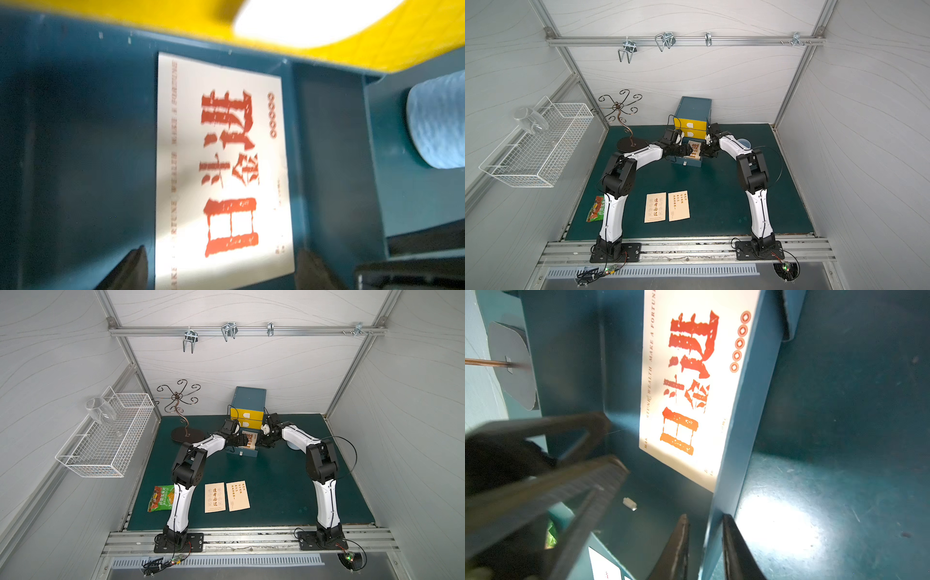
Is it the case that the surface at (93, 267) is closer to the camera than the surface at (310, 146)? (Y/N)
Y
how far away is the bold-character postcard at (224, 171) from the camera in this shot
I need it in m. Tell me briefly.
Around 0.151 metres.
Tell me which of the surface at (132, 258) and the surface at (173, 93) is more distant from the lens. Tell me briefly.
That's the surface at (173, 93).
